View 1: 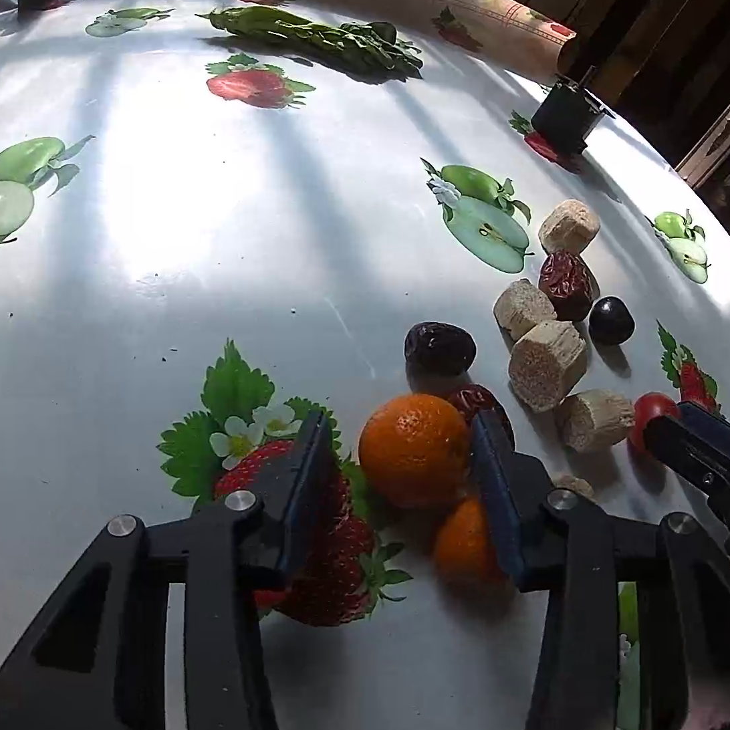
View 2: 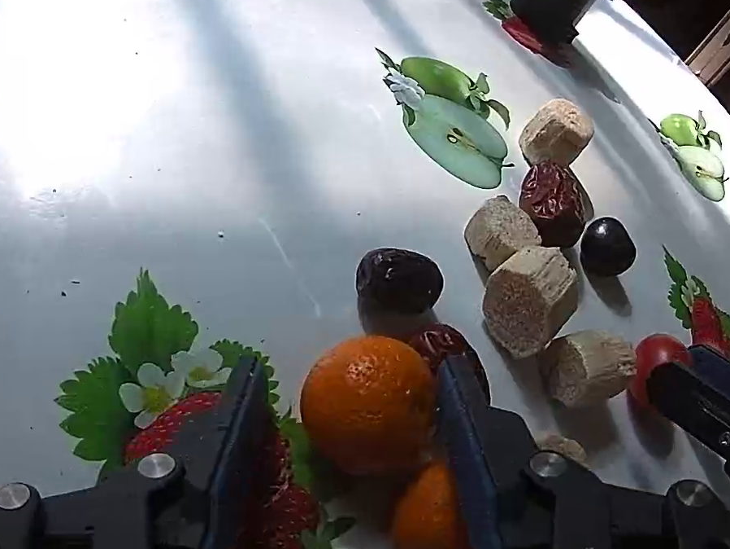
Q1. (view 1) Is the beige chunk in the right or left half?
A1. right

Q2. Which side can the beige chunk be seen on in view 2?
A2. right

